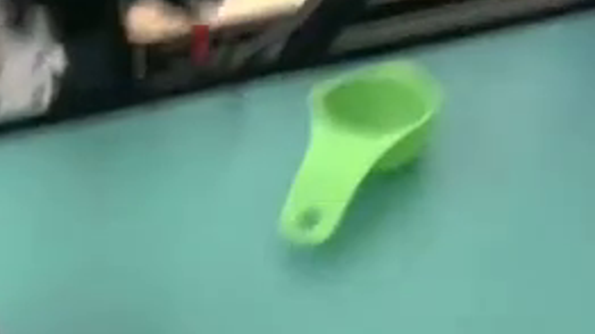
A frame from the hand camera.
So is pixel <364, 60> further from the camera than 100 centimetres, would you say? Yes or no?
no
When you look at this photo, can you tell me which of the two, pixel <552, 251> or pixel <14, 144>, is positioned farther away from the camera that took it?
pixel <14, 144>
Out of pixel <543, 32> and pixel <12, 298>, which one is the farther away?
pixel <543, 32>
what is distance of pixel <462, 230> to the camera
Give it in centimeters. Round it. Spell it out.
thirty-nine centimetres
How far away does pixel <378, 173> sit from the point where this was shot? Give it in centimeters. Round it. Spell it out.
forty-three centimetres
